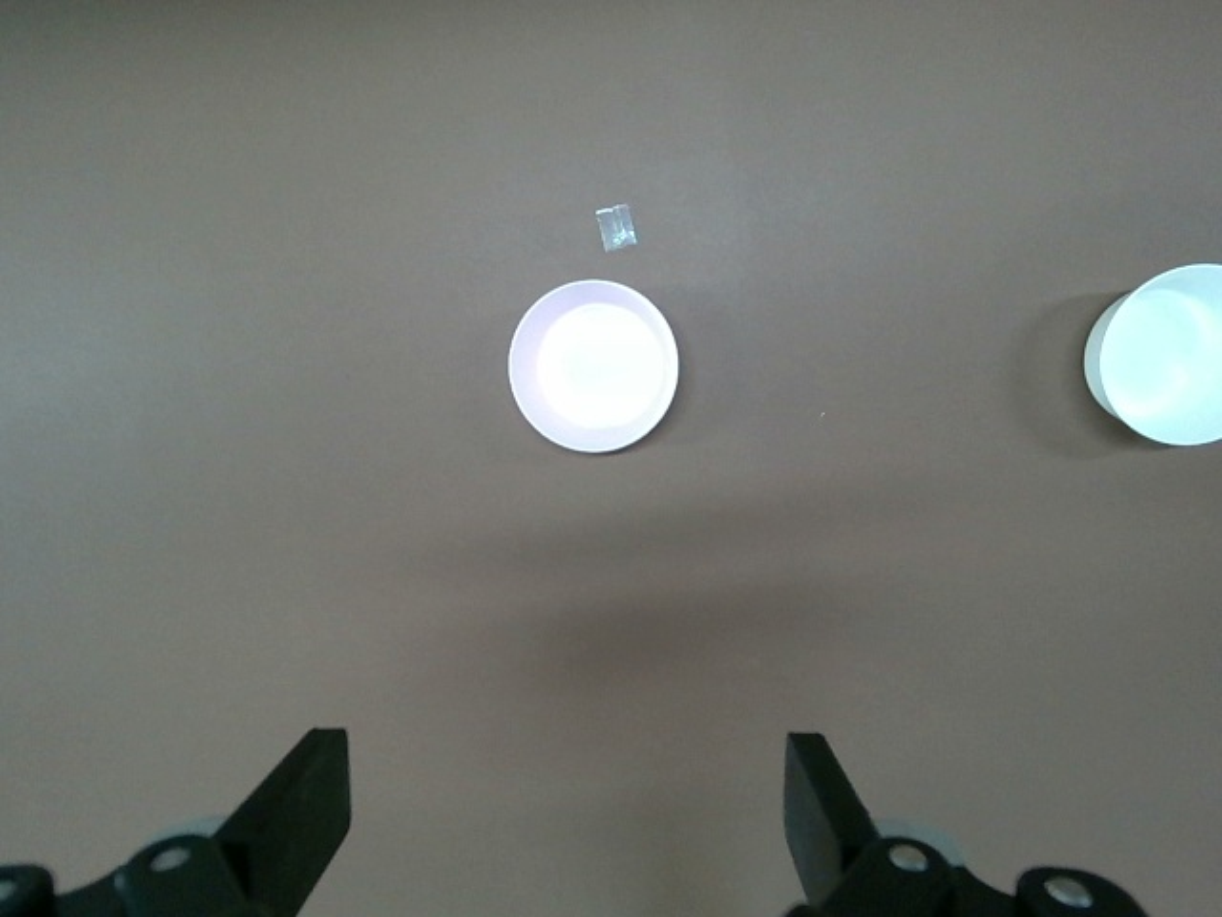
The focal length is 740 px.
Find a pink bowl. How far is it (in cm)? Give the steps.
Pixel: (594, 367)
Endpoints: (593, 279), (593, 453)
Size in the image = 453 − 279 = 174 px
Physical size ≈ 12.5 cm
Distance = focal length × physical size / size in the image = 740 × 12.5 / 174 = 53.2 cm
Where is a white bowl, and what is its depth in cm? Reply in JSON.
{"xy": [1163, 356], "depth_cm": 52.8}
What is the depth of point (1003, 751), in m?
0.577
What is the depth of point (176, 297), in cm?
57.0
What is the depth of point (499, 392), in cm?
56.5
